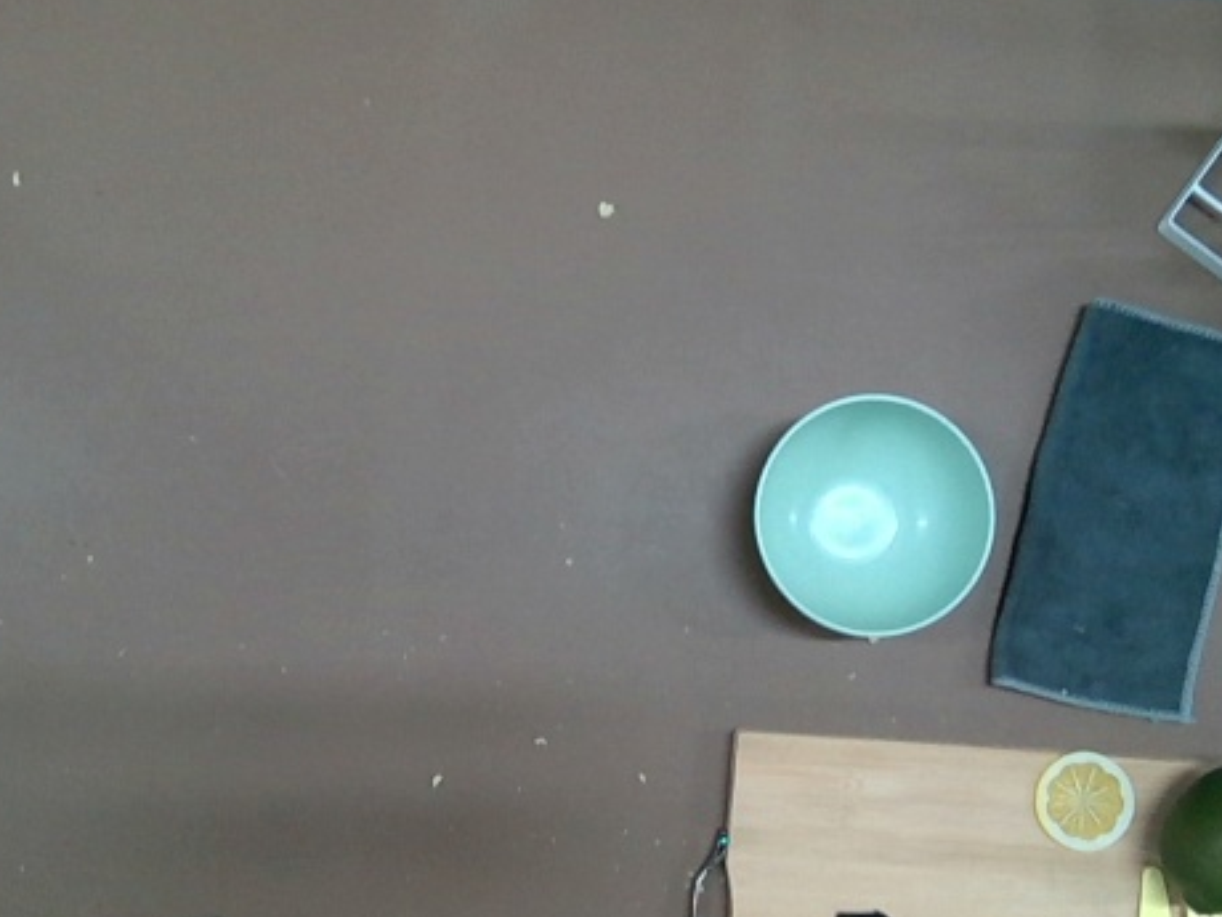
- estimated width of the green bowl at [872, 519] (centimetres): 13.2
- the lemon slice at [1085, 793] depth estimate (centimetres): 60.3
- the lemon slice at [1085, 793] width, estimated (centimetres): 6.0
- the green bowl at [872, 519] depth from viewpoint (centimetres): 60.4
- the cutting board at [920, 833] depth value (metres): 0.604
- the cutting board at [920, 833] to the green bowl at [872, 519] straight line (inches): 7.4
